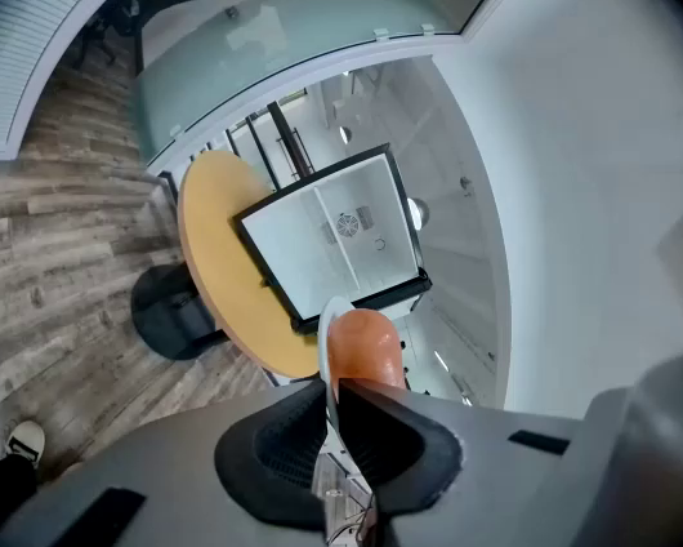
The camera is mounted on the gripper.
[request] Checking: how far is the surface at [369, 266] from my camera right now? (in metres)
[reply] 0.778m
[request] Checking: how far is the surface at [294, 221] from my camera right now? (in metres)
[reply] 0.709m
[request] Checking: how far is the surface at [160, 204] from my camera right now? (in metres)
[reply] 0.985m
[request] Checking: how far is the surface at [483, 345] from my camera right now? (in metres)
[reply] 3.466m
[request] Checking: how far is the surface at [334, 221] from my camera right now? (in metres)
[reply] 0.722m
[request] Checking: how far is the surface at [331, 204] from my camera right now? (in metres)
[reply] 0.699m
